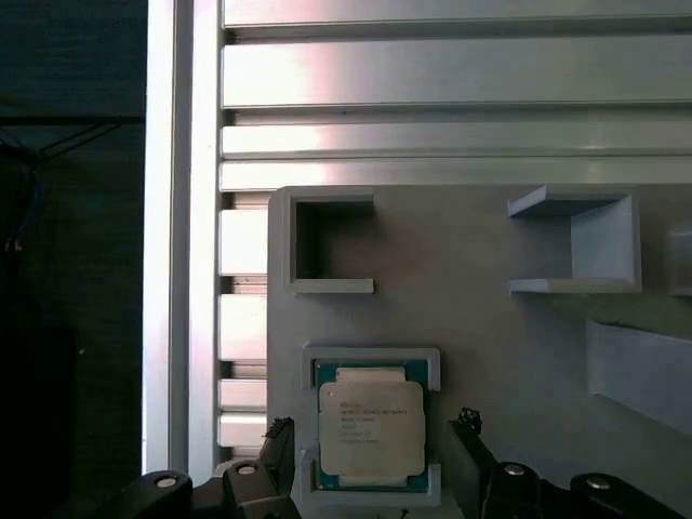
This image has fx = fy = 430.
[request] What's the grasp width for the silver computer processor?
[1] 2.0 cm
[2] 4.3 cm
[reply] [2] 4.3 cm
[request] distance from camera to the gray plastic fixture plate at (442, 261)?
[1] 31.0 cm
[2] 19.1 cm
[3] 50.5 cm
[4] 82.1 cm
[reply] [2] 19.1 cm
